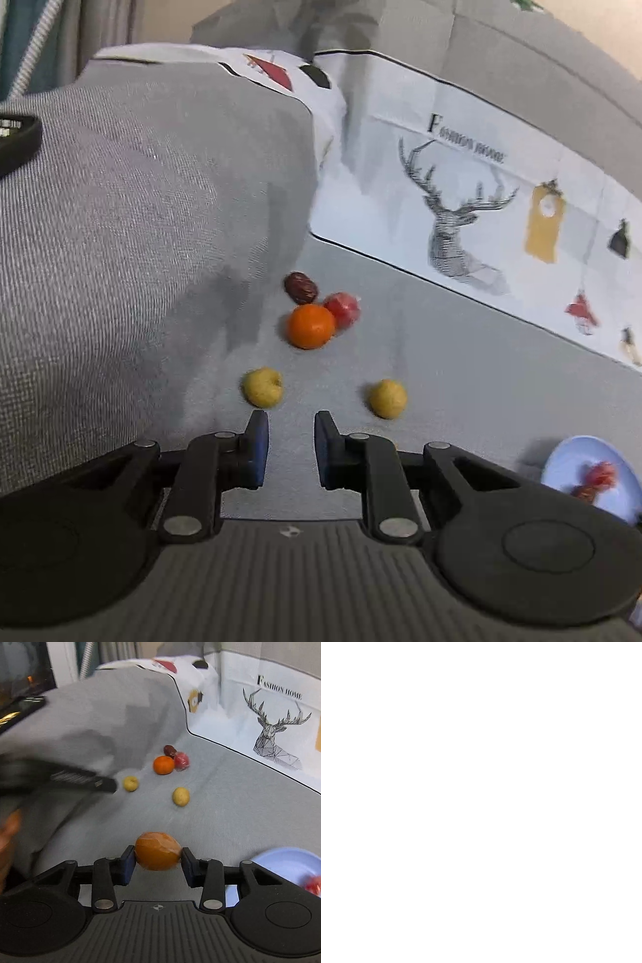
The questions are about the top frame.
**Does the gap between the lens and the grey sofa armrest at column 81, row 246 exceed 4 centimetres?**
Yep.

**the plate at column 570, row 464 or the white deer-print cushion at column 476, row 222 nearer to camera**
plate

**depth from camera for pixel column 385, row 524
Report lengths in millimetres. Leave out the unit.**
59

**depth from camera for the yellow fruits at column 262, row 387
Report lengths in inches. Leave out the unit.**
9.1

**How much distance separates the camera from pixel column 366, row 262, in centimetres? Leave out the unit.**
39.3

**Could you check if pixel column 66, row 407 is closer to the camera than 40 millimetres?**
Nope.

